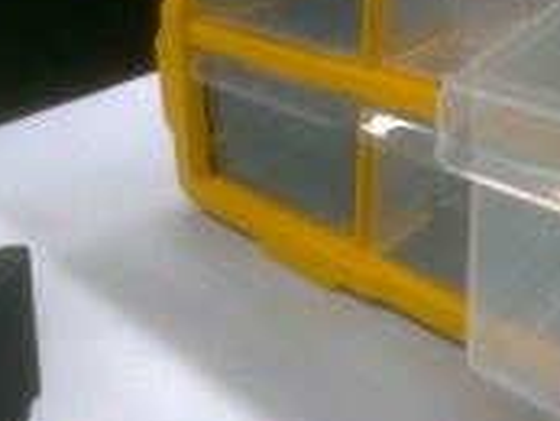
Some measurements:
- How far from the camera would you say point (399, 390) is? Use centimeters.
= 30.8
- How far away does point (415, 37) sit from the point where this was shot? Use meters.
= 0.291
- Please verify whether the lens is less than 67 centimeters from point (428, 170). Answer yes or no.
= yes
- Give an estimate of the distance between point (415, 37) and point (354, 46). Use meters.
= 0.031
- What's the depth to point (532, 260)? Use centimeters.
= 14.0
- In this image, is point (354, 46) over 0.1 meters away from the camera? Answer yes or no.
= yes
